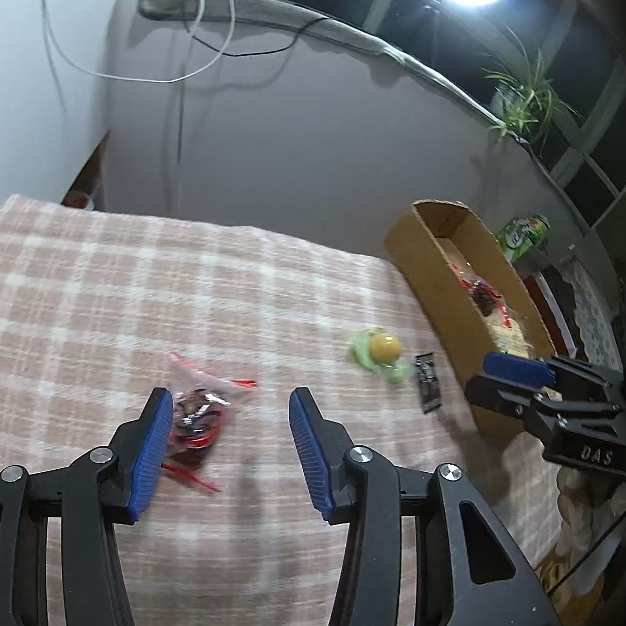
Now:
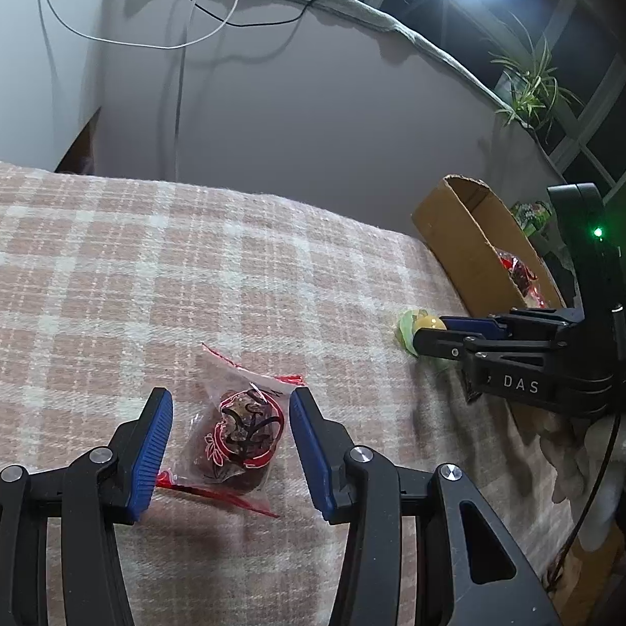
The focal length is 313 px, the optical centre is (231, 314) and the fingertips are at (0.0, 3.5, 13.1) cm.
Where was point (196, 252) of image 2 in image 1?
[176, 279]
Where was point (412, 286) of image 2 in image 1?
[373, 306]
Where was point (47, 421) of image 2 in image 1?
[55, 407]
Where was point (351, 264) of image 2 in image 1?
[313, 288]
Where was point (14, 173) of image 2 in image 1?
[30, 207]
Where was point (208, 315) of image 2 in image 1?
[182, 331]
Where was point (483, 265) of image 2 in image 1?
[445, 285]
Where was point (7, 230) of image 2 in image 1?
[25, 257]
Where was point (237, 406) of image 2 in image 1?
[188, 398]
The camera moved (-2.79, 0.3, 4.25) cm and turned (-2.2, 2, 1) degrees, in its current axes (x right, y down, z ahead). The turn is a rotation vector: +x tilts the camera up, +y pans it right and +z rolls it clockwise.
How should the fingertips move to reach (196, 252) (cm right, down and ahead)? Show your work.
Same point in image 1: (176, 279)
Lens distortion: small
With the camera's turn undone = (176, 279) rotated by (2.2, -2, -1) degrees = (164, 268)
Parallax in x = 164 − 196 = -32 px
Pixels from centre = 164 − 231 = -67 px
Depth = (focal length × move right − pixels from centre × move ahead) ÷ parallax = (313 × (-2.79) − (-67) × 4.25) ÷ (-32) = (-873.27 − (-284.75)) ÷ (-32) = -588.52 ÷ (-32) = 18.4 cm
Right of the camera = (x − centre x) × depth ÷ focal length = (196 − 231) × 18.4 ÷ 313 = -2.1 cm
Down from the camera = (y − centre y) × depth ÷ focal length = (252 − 314) × 18.4 ÷ 313 = -3.6 cm
Offset = (right, down, depth) − fingertips = (-2.1, -3.6, 18.4) − (0.0, 3.5, 13.1) = (-2.1, -7.1, 5.3) cm
Would closing now pinch that exact spot? no
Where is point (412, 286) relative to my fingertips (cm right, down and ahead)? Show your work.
Same point in image 1: (373, 306)
Lens distortion: too large to triangulate
Estimated depth ≈ 22.3 cm
Right of the camera ≈ 14.8 cm
Down from the camera ≈ -2.3 cm
Offset = (right, down, depth) − fingertips = (14.8, -2.3, 22.3) − (0.0, 3.5, 13.1) = (14.8, -5.8, 9.2) cm
Would closing now pinch that exact spot? no
